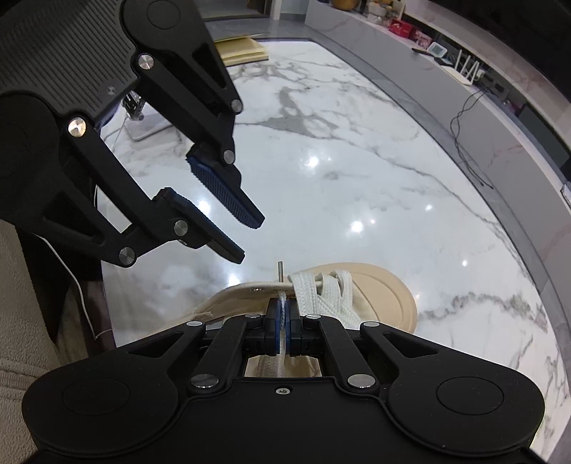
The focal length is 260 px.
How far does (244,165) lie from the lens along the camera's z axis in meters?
0.34

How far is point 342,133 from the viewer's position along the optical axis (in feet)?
1.31

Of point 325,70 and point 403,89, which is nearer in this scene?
point 325,70

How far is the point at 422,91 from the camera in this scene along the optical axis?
1.30 m

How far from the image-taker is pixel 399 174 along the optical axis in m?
0.37

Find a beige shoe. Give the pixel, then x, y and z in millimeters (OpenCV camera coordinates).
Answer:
(378, 296), at (76, 45, 202)

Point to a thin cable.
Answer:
(123,127)

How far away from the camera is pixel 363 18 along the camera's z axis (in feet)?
4.94

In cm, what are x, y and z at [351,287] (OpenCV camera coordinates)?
(4.9, 3.4, 18.7)

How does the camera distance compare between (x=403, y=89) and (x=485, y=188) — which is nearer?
(x=485, y=188)

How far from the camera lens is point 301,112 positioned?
415mm

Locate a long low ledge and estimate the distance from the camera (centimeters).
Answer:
(464, 93), 105.3 centimeters

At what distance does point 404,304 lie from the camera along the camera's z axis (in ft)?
0.66

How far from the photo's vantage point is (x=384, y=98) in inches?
19.72

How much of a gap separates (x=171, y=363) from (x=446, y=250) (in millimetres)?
355

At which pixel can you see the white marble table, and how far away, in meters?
(357,160), 0.371 meters

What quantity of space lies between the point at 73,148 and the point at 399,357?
127mm

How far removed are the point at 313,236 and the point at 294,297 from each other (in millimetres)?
141

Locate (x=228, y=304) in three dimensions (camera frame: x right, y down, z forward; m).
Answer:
(-0.032, 0.038, 0.150)

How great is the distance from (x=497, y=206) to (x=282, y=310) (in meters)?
1.43

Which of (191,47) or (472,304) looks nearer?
(191,47)
